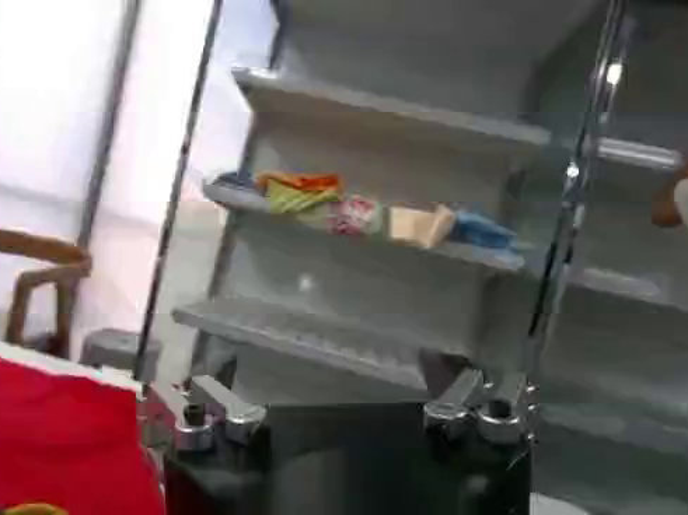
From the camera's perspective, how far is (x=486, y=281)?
156.8cm

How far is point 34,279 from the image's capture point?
51.97 inches

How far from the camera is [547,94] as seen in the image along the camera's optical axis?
1503 mm

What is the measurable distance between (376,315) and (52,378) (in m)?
1.197

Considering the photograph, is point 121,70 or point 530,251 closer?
point 530,251

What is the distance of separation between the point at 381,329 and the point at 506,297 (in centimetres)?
42.0

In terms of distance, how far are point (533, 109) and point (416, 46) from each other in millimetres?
439

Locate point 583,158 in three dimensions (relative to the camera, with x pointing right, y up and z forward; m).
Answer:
(0.560, 0.231, 1.115)

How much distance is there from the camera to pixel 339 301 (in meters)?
1.629

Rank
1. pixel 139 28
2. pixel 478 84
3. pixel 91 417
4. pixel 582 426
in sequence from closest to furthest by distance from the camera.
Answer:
pixel 91 417, pixel 582 426, pixel 478 84, pixel 139 28

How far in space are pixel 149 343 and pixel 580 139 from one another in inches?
47.04

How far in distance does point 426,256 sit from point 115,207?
1.346 m

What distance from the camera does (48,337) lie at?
1524 millimetres

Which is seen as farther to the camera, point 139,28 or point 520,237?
point 139,28

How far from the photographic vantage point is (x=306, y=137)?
165.8 cm

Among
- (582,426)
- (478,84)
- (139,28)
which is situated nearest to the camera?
(582,426)

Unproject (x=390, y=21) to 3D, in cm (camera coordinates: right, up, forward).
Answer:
(15.4, 79.4, 158.2)

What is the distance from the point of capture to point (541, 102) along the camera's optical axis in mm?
1522

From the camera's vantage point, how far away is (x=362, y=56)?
161.5cm

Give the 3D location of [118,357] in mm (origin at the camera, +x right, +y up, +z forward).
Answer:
(-788, -349, 1569)

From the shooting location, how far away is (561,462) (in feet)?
3.705

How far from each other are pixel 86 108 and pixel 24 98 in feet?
1.057
